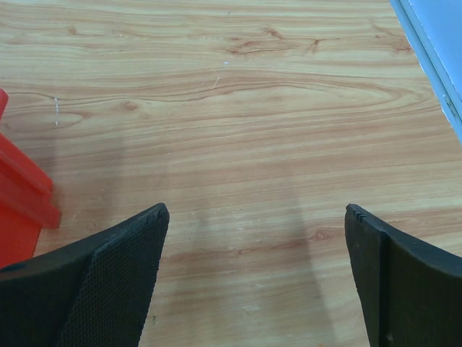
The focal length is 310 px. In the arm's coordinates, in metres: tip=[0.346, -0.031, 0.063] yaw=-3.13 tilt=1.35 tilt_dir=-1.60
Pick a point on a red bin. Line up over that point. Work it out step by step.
Red bin: pixel (11, 210)
Spot straight below the gripper: (244, 240)
Gap right in the picture ≈ -0.108 m
Gap up in the picture ≈ -0.005 m (measured parallel to the ground, though from here the point appears above the landing spot)
Picture right, in the arm's axes = (cos(yaw), sin(yaw)) = (cos(-3.13), sin(-3.13)) = (-1.000, -0.012)
Picture up, in the arm's axes = (-sin(yaw), cos(yaw)) = (0.012, -1.000)
Move = gap right · picture right + gap up · picture up = -0.108 · (-1.000, -0.012) + (-0.005) · (0.012, -1.000) = (0.108, 0.006) m
Goal = tip + move = (0.346, -0.031) + (0.108, 0.006) = (0.454, -0.025) m
Distance to move = √(0.108² + 0.006²) = 0.108 m
Lined up before the move (within 0.02 m)? 0.108 ≥ 0.02, so no
